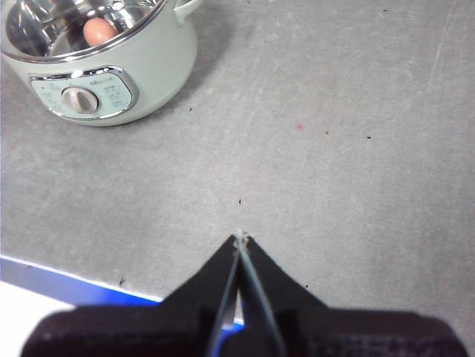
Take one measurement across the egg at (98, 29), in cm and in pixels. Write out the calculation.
True size ≈ 3.9 cm
Opposite edges: (84, 37), (110, 24)
Apparent size = √((110 − 84)² + (37 − 24)²) = 29 px
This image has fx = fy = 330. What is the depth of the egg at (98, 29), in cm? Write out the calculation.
Distance from the camera = focal length × true size / apparent size = 330 × 3.9 / 29 = 44.4 cm
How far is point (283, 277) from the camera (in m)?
0.10
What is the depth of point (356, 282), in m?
0.35
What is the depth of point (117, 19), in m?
0.50
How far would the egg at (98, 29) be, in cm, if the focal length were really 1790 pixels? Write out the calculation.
Distance from the camera = focal length × true size / apparent size = 1790 × 3.9 / 29 = 240.7 cm
